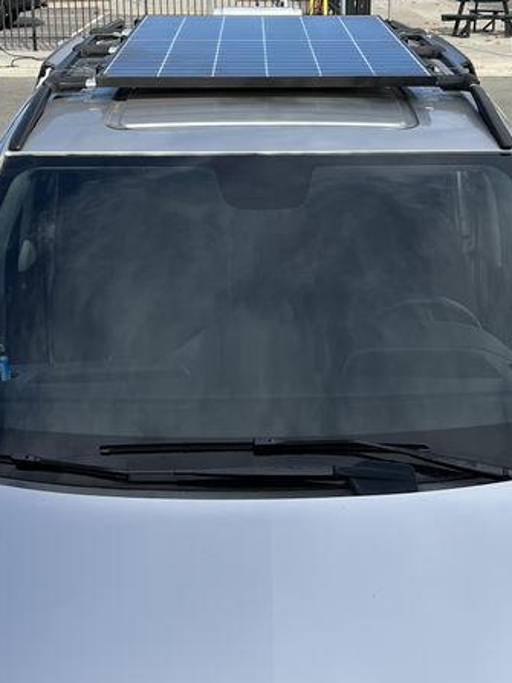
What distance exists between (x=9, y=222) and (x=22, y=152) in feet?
0.61

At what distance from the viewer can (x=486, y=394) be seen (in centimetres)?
279

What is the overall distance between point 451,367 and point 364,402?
0.84ft

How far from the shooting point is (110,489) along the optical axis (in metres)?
2.50

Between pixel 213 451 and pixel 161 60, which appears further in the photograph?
pixel 161 60

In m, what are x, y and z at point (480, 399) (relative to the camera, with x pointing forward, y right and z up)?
(2.77, 0.49, -0.13)

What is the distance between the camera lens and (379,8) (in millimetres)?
32415

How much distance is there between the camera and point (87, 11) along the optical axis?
2865cm

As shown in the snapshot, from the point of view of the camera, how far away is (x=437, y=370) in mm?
2848

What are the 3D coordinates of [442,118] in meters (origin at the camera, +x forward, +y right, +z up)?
(3.23, 0.49, 0.58)

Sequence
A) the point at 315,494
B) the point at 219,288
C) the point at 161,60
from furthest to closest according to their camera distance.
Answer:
the point at 161,60 > the point at 219,288 > the point at 315,494

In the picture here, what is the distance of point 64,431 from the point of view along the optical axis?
2690 mm

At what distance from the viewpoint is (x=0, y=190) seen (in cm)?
305

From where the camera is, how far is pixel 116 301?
2952 mm

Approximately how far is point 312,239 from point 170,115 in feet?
1.83

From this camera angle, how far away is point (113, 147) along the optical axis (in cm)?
309

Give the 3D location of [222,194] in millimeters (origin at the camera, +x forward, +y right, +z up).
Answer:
(3033, -82, 357)

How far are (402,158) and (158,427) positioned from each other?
918 mm

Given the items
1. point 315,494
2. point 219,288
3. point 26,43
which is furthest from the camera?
point 26,43

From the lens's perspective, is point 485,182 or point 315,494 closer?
point 315,494

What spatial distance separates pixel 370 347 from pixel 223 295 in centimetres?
36

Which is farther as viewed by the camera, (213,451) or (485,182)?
(485,182)

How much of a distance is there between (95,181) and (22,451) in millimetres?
766
